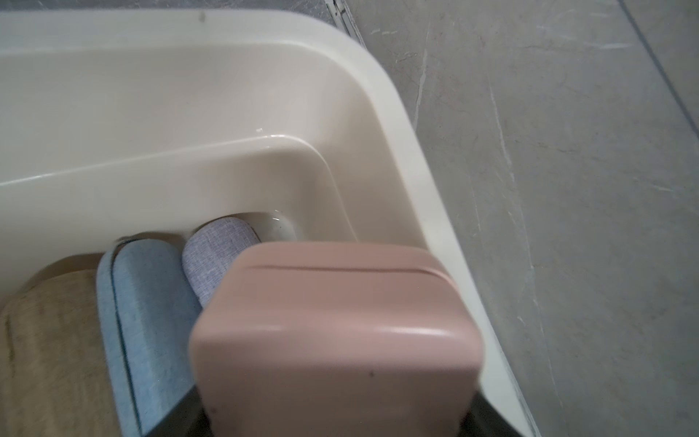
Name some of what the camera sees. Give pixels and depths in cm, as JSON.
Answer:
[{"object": "lilac case", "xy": [216, 249], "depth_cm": 16.1}, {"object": "blue case", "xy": [140, 302], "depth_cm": 13.7}, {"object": "tan case", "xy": [49, 332], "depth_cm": 13.3}]

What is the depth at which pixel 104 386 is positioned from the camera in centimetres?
13.8

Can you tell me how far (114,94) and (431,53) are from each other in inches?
12.61

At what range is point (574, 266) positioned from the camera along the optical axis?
23.1 centimetres

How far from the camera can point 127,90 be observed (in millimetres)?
76

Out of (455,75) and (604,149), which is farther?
(455,75)

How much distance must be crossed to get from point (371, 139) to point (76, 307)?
0.618 feet

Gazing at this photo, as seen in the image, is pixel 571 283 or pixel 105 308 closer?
pixel 105 308

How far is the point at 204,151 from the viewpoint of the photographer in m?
0.104

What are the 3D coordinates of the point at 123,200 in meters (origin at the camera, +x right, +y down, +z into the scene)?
(-0.103, -0.008, 0.119)

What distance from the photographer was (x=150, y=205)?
0.425 feet

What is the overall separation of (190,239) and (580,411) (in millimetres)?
426

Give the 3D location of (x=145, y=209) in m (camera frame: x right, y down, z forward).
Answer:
(-0.103, -0.005, 0.132)

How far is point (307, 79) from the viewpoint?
92 millimetres

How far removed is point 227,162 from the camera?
0.374 feet

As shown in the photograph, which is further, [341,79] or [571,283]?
[571,283]

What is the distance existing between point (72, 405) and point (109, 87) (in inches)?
6.22

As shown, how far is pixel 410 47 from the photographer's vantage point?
316mm
